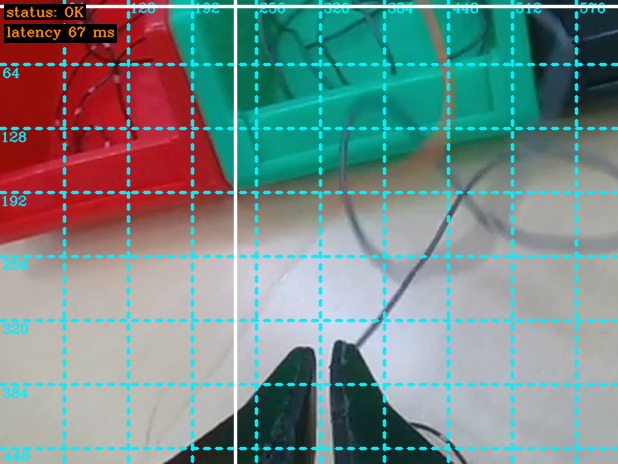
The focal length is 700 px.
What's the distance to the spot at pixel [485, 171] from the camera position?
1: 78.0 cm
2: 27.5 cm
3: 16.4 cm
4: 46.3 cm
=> 2
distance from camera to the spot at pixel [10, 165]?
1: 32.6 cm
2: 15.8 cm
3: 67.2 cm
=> 1
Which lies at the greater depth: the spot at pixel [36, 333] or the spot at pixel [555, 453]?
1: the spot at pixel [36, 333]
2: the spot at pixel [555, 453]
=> 1
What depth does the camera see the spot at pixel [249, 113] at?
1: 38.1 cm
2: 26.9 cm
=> 2
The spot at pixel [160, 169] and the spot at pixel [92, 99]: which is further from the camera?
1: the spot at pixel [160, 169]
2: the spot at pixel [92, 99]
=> 2
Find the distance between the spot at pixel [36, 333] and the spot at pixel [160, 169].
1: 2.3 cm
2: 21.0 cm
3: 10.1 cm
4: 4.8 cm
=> 3
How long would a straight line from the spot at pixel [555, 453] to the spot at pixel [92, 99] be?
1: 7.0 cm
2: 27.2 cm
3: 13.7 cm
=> 2
